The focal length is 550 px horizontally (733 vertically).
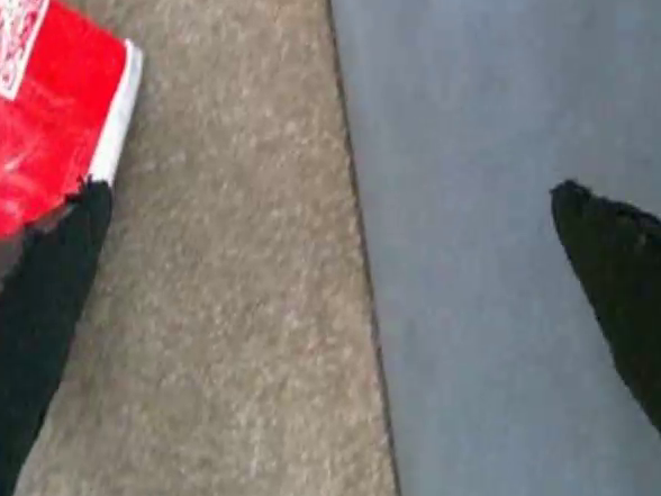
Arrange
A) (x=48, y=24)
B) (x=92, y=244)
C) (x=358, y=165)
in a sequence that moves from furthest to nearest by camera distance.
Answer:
(x=358, y=165) → (x=48, y=24) → (x=92, y=244)

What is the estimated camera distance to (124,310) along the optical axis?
18.3cm

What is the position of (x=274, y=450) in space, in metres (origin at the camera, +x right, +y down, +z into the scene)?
(-0.022, 0.059, 0.215)

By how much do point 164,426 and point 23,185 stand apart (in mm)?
78

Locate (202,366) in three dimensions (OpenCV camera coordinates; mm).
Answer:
(-47, 32, 199)

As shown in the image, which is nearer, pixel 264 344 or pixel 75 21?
pixel 75 21

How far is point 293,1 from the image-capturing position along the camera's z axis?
221 millimetres

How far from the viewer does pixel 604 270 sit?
0.362 ft

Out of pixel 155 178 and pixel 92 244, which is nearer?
pixel 92 244

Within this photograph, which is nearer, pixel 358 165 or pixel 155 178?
pixel 155 178

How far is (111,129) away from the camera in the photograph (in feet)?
0.57

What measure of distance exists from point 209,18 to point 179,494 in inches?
5.15

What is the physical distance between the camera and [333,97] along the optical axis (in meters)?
0.23

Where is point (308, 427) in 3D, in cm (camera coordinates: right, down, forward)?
(-0.9, 5.4, 22.3)

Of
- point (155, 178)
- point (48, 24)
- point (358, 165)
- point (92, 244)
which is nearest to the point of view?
point (92, 244)

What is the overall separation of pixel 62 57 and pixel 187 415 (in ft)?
0.33

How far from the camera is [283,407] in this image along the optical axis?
218 mm

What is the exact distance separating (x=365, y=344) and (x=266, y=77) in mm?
95

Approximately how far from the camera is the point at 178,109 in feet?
0.64

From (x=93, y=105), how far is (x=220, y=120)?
4.9cm

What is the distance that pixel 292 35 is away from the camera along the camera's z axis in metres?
0.22

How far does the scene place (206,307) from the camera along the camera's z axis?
0.20 meters

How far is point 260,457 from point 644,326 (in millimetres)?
147
